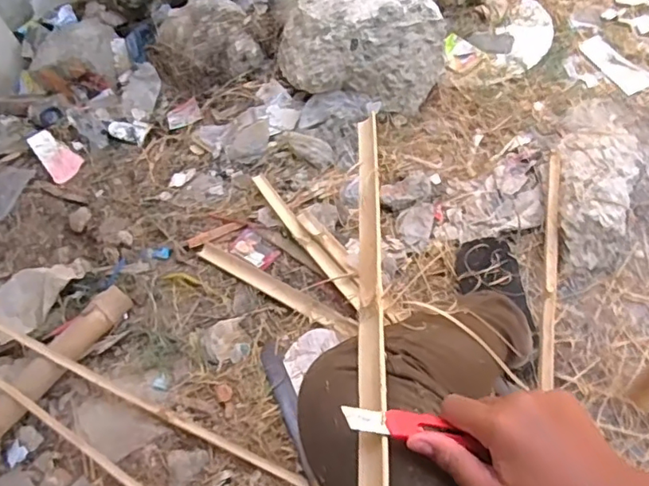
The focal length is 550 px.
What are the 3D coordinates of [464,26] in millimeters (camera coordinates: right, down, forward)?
(327, -505, 1246)

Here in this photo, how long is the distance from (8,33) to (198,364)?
938mm

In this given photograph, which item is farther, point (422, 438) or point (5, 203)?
point (5, 203)

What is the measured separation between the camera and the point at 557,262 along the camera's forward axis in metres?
0.861

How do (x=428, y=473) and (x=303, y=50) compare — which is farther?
(x=303, y=50)

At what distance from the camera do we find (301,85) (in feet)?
3.700

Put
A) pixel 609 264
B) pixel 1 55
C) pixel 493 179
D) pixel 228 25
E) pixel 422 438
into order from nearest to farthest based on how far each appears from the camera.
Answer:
pixel 422 438 → pixel 609 264 → pixel 493 179 → pixel 228 25 → pixel 1 55

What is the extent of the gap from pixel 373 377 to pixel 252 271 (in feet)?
1.834

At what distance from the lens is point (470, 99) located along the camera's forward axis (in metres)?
1.142

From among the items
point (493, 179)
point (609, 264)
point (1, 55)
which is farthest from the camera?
point (1, 55)

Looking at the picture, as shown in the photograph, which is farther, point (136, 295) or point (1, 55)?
point (1, 55)

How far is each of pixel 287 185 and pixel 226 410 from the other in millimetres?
438

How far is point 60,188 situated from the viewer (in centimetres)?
112.9

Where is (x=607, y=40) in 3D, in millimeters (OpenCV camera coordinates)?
(631, -452, 1174)

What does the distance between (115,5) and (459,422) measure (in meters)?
1.230

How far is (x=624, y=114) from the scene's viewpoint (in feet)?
3.520

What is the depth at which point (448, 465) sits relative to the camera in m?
0.380

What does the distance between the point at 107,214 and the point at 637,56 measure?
1153mm

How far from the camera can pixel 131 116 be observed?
1237 mm

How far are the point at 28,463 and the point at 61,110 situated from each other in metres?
0.744

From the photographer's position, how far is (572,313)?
857mm

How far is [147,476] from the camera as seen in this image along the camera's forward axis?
2.612ft

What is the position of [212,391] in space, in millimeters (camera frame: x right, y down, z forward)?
(-167, 223, 856)
